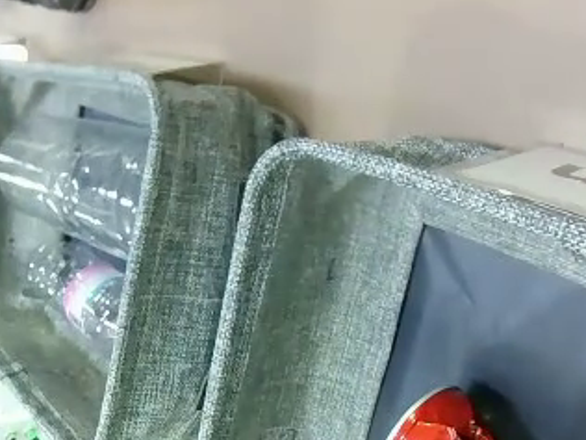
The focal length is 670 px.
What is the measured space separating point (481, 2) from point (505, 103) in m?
0.05

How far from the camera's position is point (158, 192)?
31.8 cm

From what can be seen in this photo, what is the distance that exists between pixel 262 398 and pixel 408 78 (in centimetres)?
17.6

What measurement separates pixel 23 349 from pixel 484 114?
37.4 cm

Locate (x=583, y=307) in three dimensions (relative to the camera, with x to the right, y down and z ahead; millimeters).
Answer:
(120, 32, 259)

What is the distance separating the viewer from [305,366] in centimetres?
34.7

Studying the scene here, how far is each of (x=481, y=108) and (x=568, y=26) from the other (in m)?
0.06

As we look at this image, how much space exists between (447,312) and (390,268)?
0.04 metres

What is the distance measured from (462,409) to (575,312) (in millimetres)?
63

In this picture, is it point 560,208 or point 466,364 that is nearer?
point 560,208

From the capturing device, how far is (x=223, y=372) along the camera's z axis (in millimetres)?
299

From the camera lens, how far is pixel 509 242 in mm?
280

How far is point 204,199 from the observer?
33.9 cm

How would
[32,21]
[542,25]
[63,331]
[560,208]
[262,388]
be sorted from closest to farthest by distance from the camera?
[560,208] → [542,25] → [262,388] → [63,331] → [32,21]

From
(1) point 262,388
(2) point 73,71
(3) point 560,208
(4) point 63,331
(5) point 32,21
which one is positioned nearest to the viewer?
(3) point 560,208

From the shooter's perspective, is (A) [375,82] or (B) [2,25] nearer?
(A) [375,82]

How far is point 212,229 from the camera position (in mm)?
346

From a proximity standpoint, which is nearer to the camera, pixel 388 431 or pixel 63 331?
pixel 388 431

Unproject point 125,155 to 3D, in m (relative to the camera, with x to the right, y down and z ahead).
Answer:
(-0.123, -0.050, 0.489)

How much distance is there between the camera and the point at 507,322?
0.28 m

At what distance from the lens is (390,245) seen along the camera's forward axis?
32.2 centimetres

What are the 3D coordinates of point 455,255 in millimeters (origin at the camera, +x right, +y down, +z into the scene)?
(74, 15, 302)

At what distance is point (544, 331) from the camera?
0.27 meters
